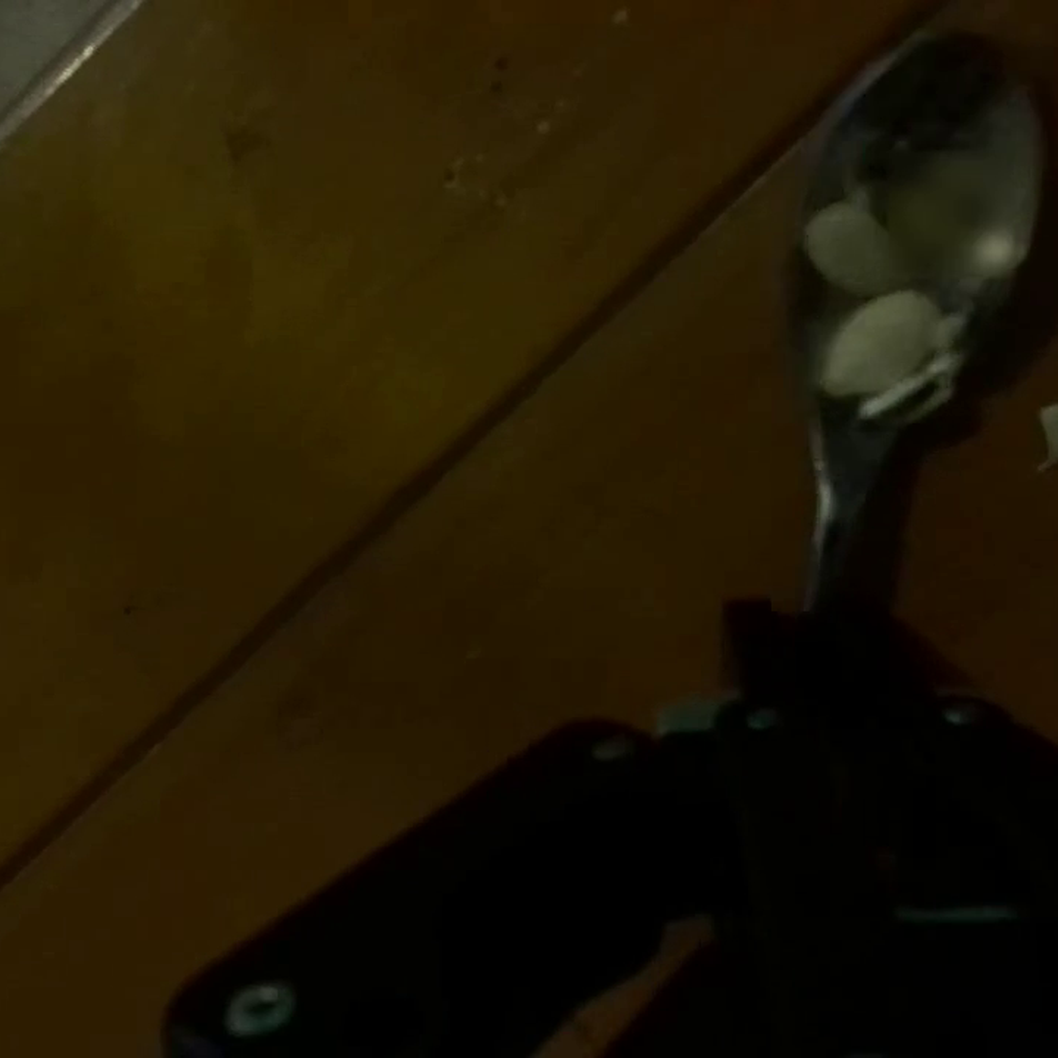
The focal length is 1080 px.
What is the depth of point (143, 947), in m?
0.184
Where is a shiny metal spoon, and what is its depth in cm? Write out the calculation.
Location: (930, 134)
Endpoints: (788, 300), (979, 341)
Span in the image = sqrt((979 - 788)**2 + (341 - 300)**2) = 195 px
Actual span ~ 3.0 cm
Distance from the camera = focal length * actual span / span in the image = 1080 * 3.0 / 195 = 16.6 cm
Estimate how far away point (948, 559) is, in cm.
17.2
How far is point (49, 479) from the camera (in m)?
0.172
